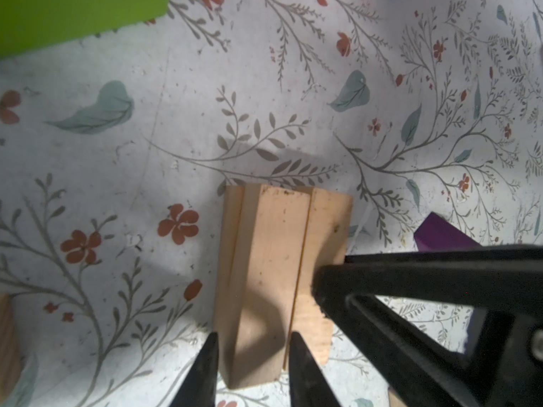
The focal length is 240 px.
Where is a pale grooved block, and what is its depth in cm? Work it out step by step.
Pixel: (254, 301)
Edges: (240, 388), (272, 186)
Size in the image = √((272 − 240)² + (388 − 186)²) = 205 px
True size ≈ 7.3 cm
Distance = focal length × true size / size in the image = 240 × 7.3 / 205 = 8.5 cm
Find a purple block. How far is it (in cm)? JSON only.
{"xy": [436, 235], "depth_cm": 18.2}
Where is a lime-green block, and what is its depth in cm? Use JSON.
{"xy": [1, 27], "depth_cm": 6.4}
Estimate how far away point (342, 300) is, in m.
0.097
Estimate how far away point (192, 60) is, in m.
0.101
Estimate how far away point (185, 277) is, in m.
0.108
